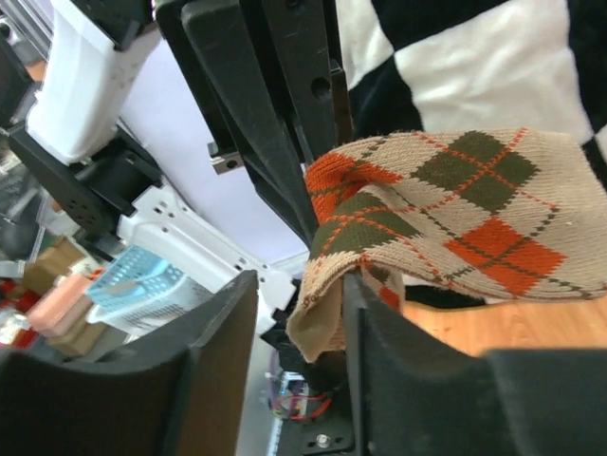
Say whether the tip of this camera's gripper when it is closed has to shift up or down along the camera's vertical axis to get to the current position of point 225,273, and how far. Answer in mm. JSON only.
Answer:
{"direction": "down", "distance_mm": 29}

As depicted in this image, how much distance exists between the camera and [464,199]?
15.4 centimetres

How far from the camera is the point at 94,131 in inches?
14.27

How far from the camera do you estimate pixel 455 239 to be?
15.3 centimetres

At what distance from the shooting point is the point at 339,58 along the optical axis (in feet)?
0.634

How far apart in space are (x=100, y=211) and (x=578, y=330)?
0.504m

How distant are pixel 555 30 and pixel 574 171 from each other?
27.9cm

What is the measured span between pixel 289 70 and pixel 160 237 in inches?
12.01

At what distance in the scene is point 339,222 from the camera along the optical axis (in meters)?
0.152

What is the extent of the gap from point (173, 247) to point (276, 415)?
10.59 inches

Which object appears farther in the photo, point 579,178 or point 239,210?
point 239,210

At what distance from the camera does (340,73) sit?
19.1 centimetres

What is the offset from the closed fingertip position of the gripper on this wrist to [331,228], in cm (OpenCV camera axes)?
(1.2, -1.9, 0.4)

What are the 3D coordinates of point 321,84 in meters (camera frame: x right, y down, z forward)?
(0.007, -0.059, 0.166)

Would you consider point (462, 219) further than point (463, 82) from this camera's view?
No

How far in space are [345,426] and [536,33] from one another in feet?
1.464

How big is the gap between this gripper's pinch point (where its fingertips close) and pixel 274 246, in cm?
67.5

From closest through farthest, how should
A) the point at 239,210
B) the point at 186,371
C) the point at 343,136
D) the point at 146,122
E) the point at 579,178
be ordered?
1. the point at 186,371
2. the point at 579,178
3. the point at 343,136
4. the point at 146,122
5. the point at 239,210

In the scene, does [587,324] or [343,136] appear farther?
[587,324]

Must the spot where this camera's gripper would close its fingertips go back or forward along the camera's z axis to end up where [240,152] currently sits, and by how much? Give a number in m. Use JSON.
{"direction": "forward", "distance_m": 0.056}

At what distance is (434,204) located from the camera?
0.156m

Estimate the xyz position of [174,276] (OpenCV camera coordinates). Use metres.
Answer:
(-0.228, 0.087, 0.732)

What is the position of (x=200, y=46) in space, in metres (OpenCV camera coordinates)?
(-0.037, -0.066, 0.149)

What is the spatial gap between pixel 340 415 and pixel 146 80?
1.903 feet

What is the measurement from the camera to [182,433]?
6.8cm

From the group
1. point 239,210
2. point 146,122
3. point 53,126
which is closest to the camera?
point 53,126

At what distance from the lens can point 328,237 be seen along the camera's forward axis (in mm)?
150
